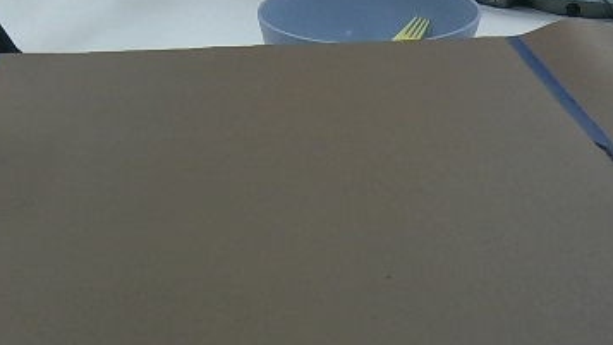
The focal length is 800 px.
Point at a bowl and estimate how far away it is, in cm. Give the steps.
Position in the image: (351, 7)
Edges: (258, 13), (477, 7)
Span in the image = √((477 - 258)² + (13 - 7)²) = 219 px
Physical span ≈ 19.8 cm
Distance from the camera = focal length · physical span / span in the image = 800 · 19.8 / 219 = 72.3 cm
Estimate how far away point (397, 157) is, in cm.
45.4
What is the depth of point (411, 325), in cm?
32.9
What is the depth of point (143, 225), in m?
0.401
